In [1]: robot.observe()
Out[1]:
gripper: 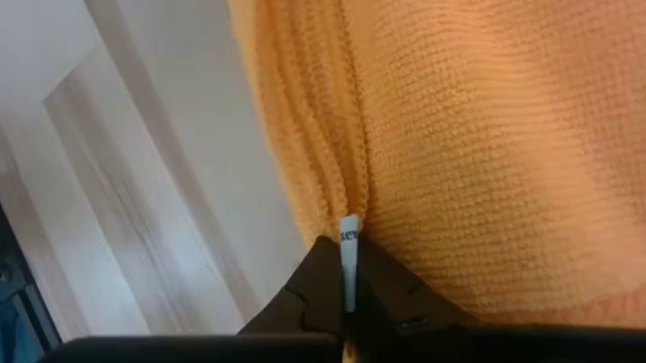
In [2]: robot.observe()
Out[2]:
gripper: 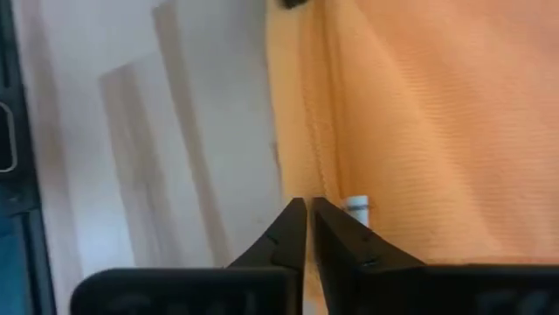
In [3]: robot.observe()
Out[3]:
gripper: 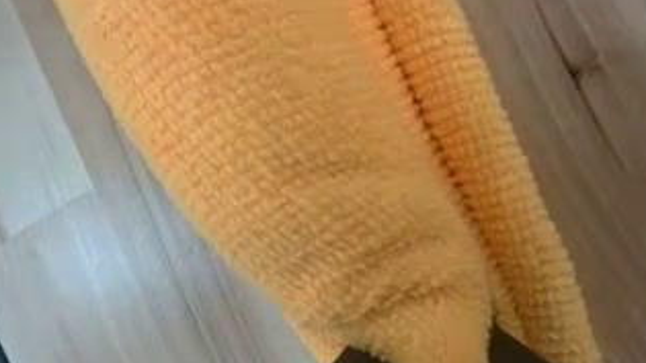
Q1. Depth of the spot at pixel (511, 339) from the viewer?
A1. About 9.3 cm.

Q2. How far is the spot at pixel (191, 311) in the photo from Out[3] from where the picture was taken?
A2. About 15.1 cm.

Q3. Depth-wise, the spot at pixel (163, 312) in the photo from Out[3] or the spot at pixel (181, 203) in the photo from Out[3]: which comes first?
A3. The spot at pixel (181, 203) in the photo from Out[3].

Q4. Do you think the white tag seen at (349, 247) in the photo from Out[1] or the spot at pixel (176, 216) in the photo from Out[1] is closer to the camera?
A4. The white tag seen at (349, 247) in the photo from Out[1].

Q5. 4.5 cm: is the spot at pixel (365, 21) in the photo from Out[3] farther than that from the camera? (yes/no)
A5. Yes.

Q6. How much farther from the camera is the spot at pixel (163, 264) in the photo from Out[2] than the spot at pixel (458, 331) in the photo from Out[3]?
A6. 5.5 cm.

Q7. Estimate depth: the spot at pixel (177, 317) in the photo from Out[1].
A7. About 13.7 cm.

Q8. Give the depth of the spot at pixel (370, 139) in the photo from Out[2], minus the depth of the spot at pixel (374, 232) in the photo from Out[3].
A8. 2.4 cm.

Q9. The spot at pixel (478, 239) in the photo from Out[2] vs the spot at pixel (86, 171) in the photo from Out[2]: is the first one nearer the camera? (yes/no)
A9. Yes.

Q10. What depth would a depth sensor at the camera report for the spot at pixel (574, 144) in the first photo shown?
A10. About 9.2 cm.

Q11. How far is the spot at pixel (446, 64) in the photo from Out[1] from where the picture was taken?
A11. About 9.1 cm.

